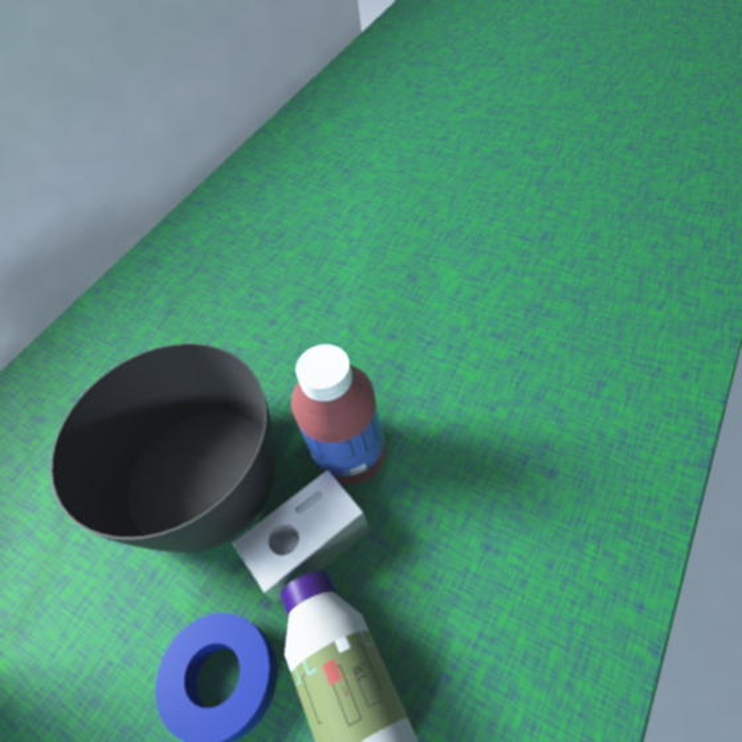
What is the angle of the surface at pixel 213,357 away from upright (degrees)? 6°
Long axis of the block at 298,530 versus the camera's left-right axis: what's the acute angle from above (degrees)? 38°
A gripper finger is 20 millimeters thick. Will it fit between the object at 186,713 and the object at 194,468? yes
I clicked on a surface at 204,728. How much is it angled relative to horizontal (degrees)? 0°
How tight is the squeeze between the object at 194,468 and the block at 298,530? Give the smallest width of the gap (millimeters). 10 millimeters
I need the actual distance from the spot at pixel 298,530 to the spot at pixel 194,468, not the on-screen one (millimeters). 111 millimeters
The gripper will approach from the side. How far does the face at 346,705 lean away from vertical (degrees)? 90°
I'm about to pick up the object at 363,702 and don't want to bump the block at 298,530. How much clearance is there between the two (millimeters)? 4 millimeters
